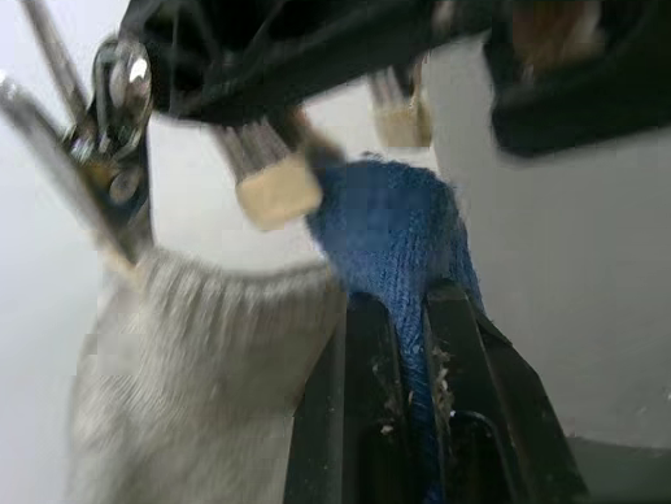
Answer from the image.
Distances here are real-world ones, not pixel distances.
The direct distance between the spot at (425, 360) and the spot at (549, 408) works out to 1.9cm.
Seen from the camera, the spot at (425, 360) lies at a depth of 7.5cm.
Of the spot at (335, 257) and the spot at (207, 34), the one in front from the camera's view is the spot at (207, 34).
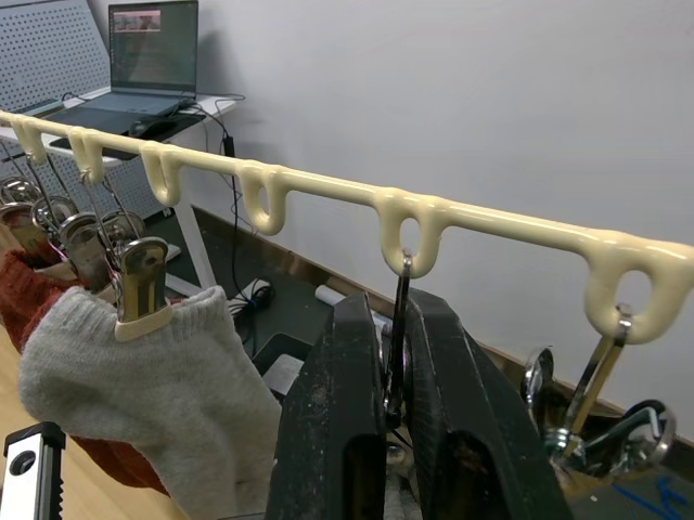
The direct distance between the spot at (28, 95) and the spot at (118, 81) works out to 33.1cm.
Seen from the camera, the spot at (614, 105) lies at a depth of 61.7cm.
Of the spot at (37, 427) and the spot at (28, 95), the one in front from the camera's view is the spot at (37, 427).
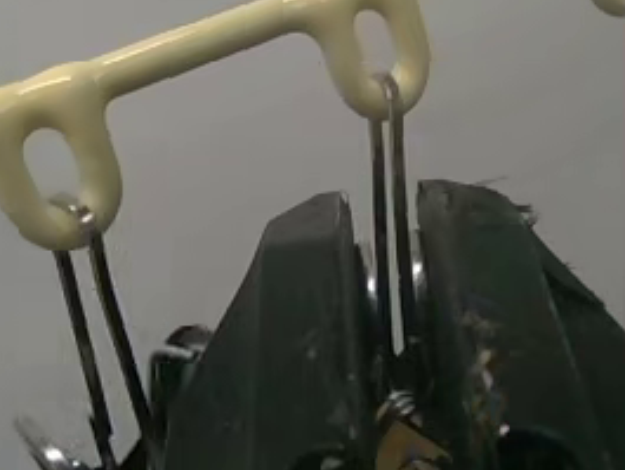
The direct distance between the spot at (380, 81) and the spot at (583, 421) works out to 5.0cm.
Seen from the camera, the spot at (232, 374) lies at a depth of 7.6cm.
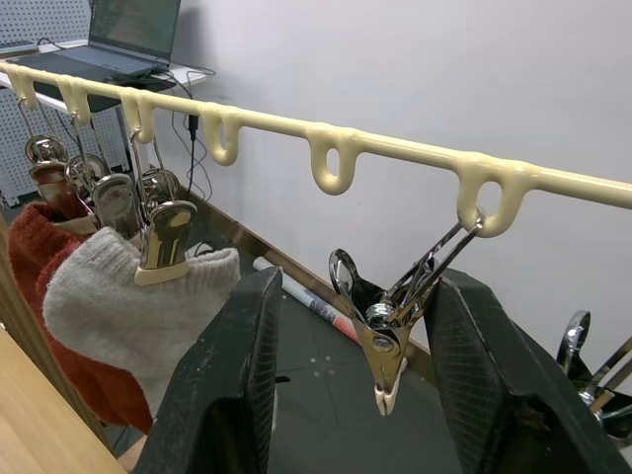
The direct distance between the spot at (380, 312) and the spot at (25, 411) works out to 32.7cm.
Seen from the camera, the spot at (77, 293) lies at a depth of 15.1cm.
